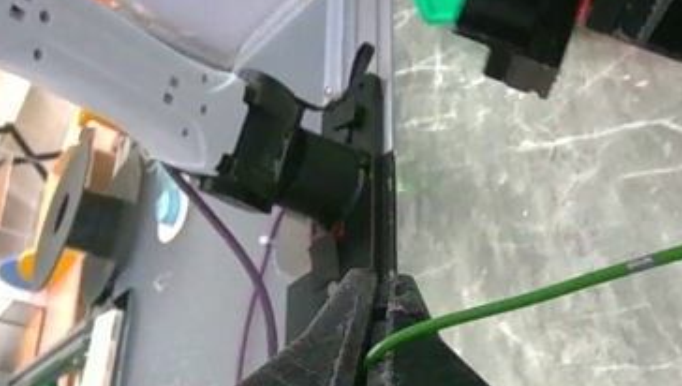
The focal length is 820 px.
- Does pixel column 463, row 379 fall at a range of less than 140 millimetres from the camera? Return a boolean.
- True
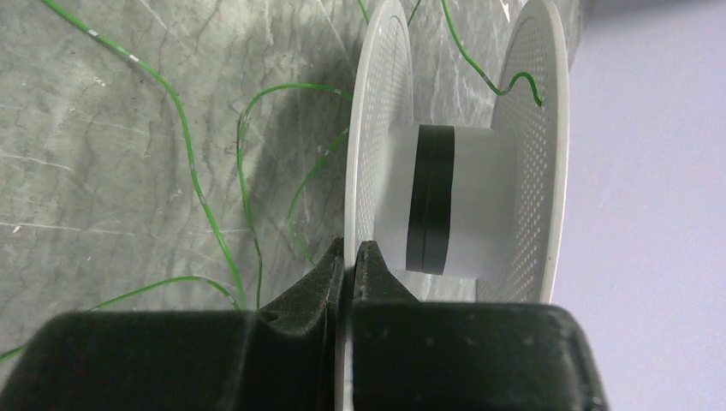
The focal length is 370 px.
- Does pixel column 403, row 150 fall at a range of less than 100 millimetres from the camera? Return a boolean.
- False
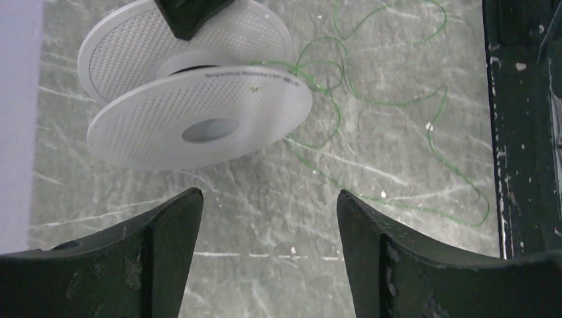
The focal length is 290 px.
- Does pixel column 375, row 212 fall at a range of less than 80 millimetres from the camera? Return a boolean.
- False
